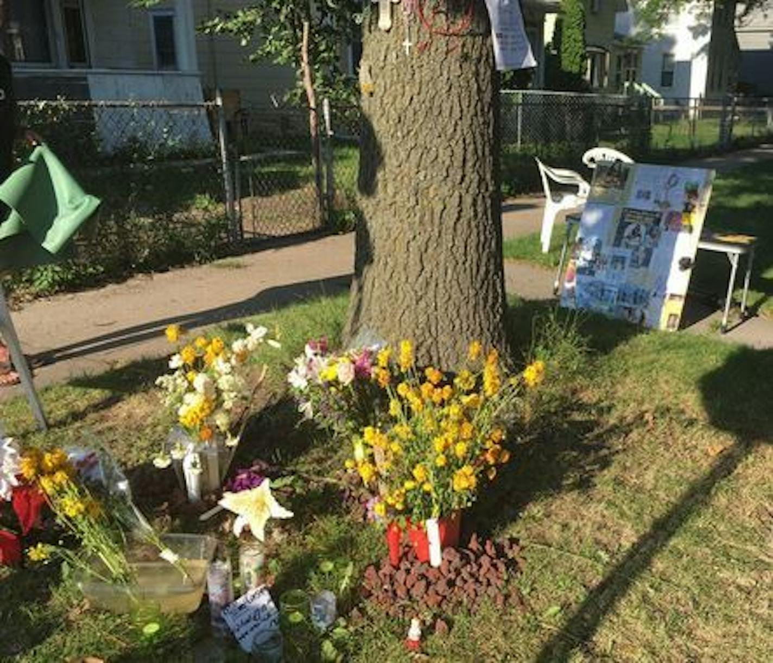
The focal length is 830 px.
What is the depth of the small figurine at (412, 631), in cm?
260.9
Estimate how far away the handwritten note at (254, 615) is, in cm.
260.2
